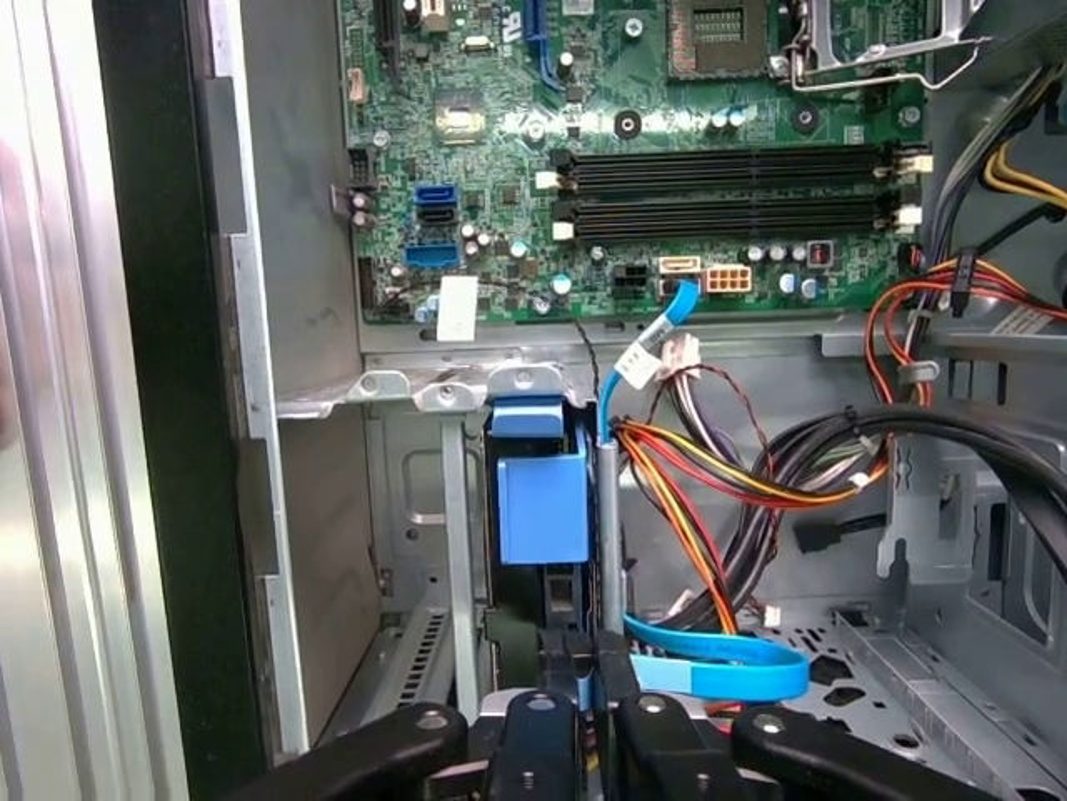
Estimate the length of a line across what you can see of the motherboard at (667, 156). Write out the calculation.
True span ≈ 23.5 cm
Edges: (353, 162), (923, 152)
Apparent span = sqrt((923 - 353)^2 + (162 - 152)^2) = 570 px
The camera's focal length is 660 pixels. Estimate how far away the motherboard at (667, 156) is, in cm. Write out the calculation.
Depth = focal length * true span / apparent span = 660 * 23.5 / 570 = 27.2 cm
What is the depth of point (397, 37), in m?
0.276
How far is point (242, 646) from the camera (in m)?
0.148
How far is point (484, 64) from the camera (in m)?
0.279
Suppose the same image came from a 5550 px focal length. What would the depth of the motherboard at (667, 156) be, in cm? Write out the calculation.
Depth = focal length * true span / apparent span = 5550 * 23.5 / 570 = 228.8 cm
